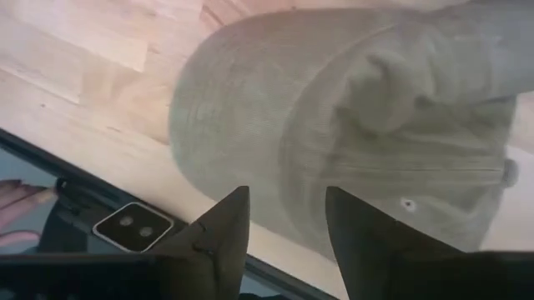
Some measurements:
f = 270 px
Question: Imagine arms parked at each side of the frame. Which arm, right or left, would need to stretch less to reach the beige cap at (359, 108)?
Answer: right

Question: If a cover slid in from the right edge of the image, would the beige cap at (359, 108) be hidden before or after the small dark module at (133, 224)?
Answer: before

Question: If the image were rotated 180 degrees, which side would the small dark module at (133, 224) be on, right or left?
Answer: right

